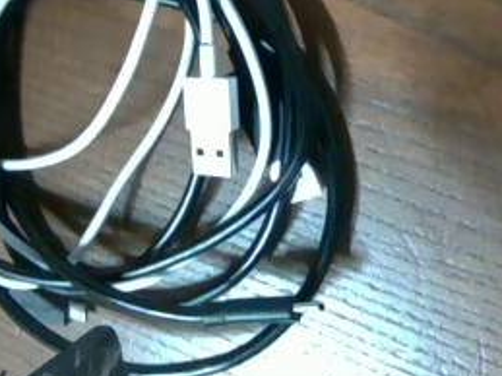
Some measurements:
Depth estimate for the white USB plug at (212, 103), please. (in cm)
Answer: 16.0 centimeters
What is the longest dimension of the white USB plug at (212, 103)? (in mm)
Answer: 26 millimeters
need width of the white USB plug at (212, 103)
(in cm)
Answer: 1.3 centimeters
